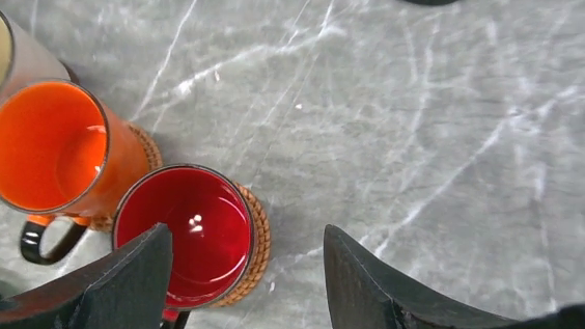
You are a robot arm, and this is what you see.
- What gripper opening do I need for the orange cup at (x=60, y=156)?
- 8.7 cm
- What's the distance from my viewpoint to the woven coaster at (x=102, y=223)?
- 33.4 cm
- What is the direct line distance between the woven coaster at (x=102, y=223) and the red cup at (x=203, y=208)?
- 8.7 cm
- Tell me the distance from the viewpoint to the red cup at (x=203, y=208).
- 32.4 cm
